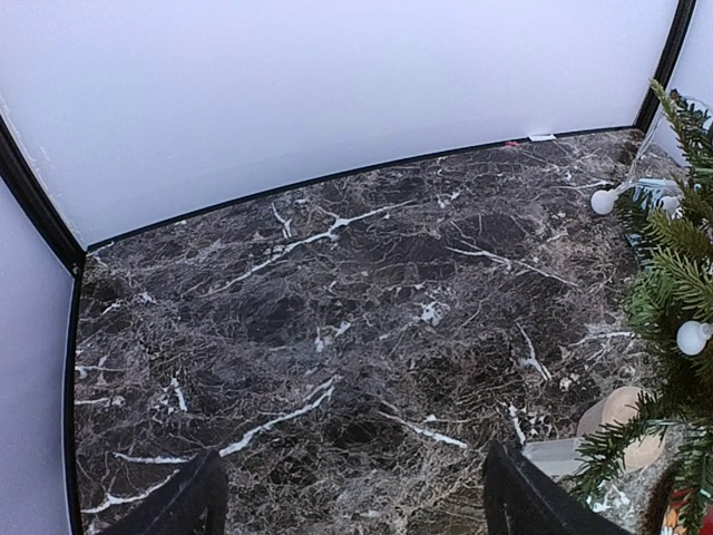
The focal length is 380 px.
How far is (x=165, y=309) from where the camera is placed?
396 millimetres

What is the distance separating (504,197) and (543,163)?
138mm

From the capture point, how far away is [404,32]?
42.6cm

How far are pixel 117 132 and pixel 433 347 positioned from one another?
0.44 meters

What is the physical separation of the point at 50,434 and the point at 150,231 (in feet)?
0.97

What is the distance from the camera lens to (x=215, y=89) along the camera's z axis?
0.41 meters

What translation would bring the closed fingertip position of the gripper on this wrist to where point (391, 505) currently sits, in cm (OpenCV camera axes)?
(3.4, 13.9, 17.8)

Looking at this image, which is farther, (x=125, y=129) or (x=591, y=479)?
(x=125, y=129)

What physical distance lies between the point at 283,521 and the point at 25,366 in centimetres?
32.7

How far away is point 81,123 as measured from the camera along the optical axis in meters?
0.36

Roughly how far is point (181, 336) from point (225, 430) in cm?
11.8

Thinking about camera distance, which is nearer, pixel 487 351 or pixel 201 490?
pixel 201 490

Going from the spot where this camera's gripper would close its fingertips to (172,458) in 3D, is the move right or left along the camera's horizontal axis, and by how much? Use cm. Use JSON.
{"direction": "left", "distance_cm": 16.1}

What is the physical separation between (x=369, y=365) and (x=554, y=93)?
58.2 centimetres

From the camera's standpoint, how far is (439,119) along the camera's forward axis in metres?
0.55

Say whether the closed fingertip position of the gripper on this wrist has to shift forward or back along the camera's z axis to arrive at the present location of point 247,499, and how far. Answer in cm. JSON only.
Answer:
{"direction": "forward", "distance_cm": 18.1}

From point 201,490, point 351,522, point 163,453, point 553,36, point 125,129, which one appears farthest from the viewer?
point 553,36

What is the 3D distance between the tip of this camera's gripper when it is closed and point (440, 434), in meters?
0.25

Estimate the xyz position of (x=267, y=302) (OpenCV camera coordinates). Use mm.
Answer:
(-84, 36, 399)

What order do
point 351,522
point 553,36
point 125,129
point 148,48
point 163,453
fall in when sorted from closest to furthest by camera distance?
point 351,522 → point 163,453 → point 148,48 → point 125,129 → point 553,36

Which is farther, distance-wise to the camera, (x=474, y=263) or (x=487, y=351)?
(x=474, y=263)

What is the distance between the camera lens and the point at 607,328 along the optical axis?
0.36m

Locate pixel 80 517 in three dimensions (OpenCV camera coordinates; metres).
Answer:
(-0.255, 0.238, 0.248)

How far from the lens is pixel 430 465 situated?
290 millimetres

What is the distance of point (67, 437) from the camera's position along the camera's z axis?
32.7cm

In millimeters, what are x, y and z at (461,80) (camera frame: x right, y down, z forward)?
(171, -280, 507)

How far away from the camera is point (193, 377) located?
0.35 m
